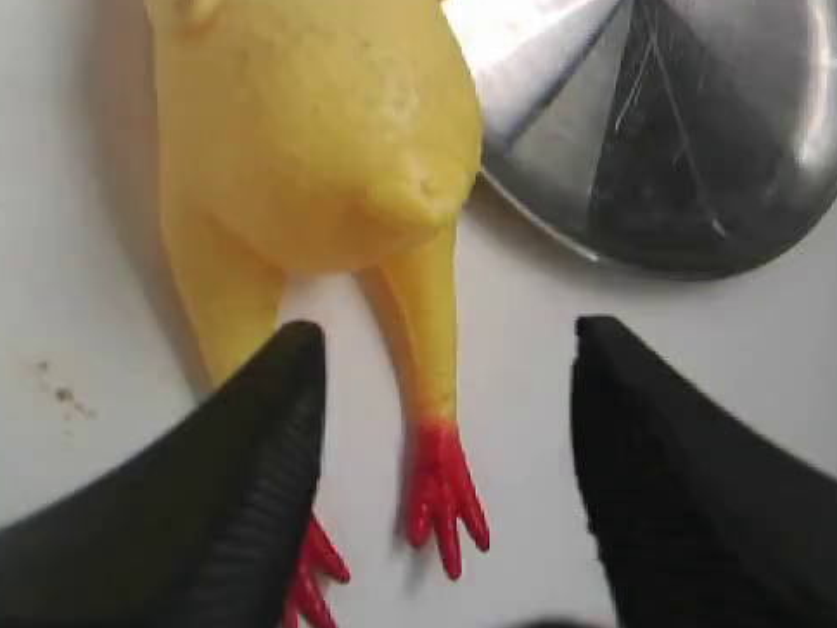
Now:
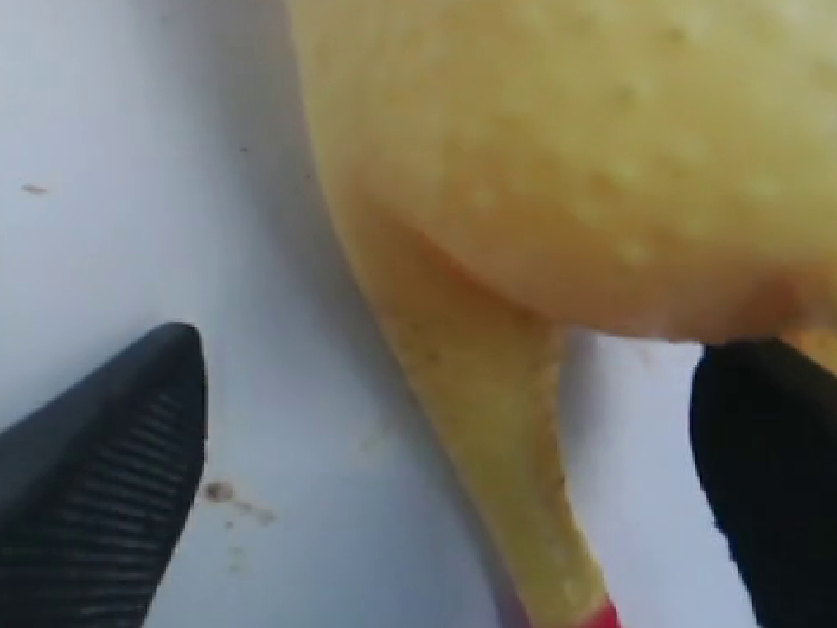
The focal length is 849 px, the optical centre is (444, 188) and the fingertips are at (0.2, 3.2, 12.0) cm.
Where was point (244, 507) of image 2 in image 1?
[77, 407]
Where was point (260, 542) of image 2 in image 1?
[85, 428]
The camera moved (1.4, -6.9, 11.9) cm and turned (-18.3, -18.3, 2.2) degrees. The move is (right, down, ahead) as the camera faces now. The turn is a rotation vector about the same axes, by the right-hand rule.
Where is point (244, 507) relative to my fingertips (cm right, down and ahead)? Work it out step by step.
Match in image 1: (77, 407)
Lens distortion: small
Corrected for the turn = (77, 407) rotated by (18.3, 18.3, -2.2) degrees = (379, 131)
Parallax in y = 131 − 507 = -376 px
Pixels from centre = 131 − 188 = -57 px
Depth = (focal length × move down − pixels from centre × move ahead) ÷ parallax = (849 × (-6.9) − (-57) × 11.9) ÷ (-376) = (-5858.1 − (-678.3)) ÷ (-376) = -5179.8 ÷ (-376) = 13.8 cm
Right of the camera = (x − centre x) × depth ÷ focal length = (244 − 444) × 13.8 ÷ 849 = -3.3 cm
Down from the camera = (y − centre y) × depth ÷ focal length = (507 − 188) × 13.8 ÷ 849 = 5.2 cm
Offset = (right, down, depth) − fingertips = (-3.3, 5.2, 13.8) − (0.2, 3.2, 12.0) = (-3.5, 2.0, 1.8) cm
If I closed now, would that point be between the fingertips? no
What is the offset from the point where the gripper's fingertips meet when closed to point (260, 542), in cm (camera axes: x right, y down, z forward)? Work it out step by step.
Match in image 1: (85, 428)
Lens distortion: small
Corrected for the turn = (85, 428) rotated by (18.3, 18.3, -2.2) degrees = (388, 149)
Parallax in y = 149 − 542 = -393 px
Pixels from centre = 149 − 188 = -39 px
Depth = (focal length × move down − pixels from centre × move ahead) ÷ parallax = (849 × (-6.9) − (-39) × 11.9) ÷ (-393) = (-5858.1 − (-464.1)) ÷ (-393) = -5394 ÷ (-393) = 13.7 cm
Right of the camera = (x − centre x) × depth ÷ focal length = (260 − 444) × 13.7 ÷ 849 = -3.0 cm
Down from the camera = (y − centre y) × depth ÷ focal length = (542 − 188) × 13.7 ÷ 849 = 5.7 cm
Offset = (right, down, depth) − fingertips = (-3.0, 5.7, 13.7) − (0.2, 3.2, 12.0) = (-3.2, 2.5, 1.7) cm
If I closed now, would that point be between the fingertips? no
